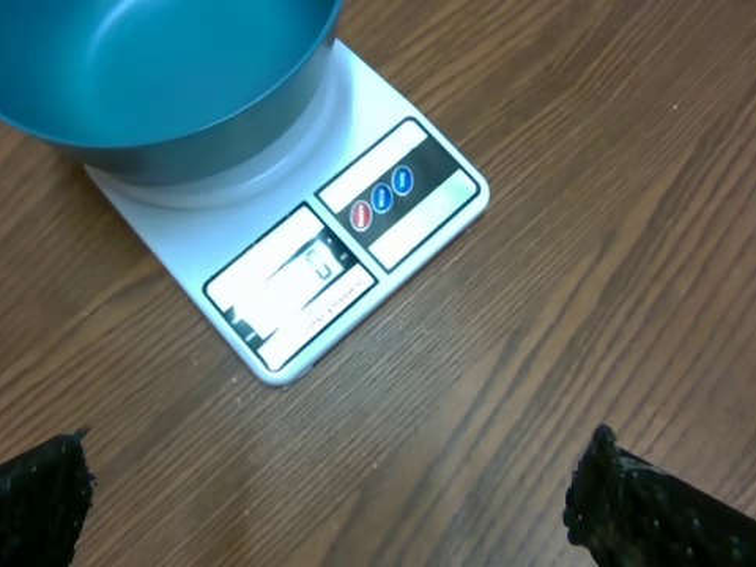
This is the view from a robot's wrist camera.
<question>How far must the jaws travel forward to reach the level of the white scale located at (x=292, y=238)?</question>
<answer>16.7 cm</answer>
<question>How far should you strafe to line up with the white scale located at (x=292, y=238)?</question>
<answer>Left by 2.4 cm</answer>
